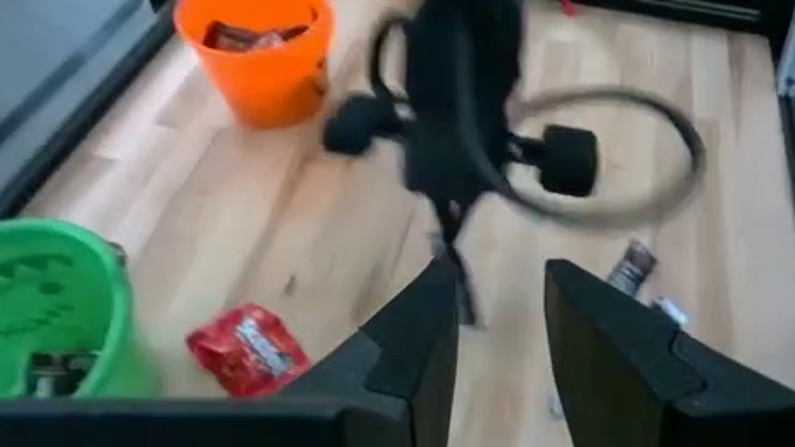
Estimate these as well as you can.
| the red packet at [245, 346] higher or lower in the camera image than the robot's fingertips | lower |
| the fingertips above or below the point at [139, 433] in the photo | above |
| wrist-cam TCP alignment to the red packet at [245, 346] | 17 centimetres left and 22 centimetres down |
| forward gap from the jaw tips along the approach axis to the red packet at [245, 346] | 27 centimetres |
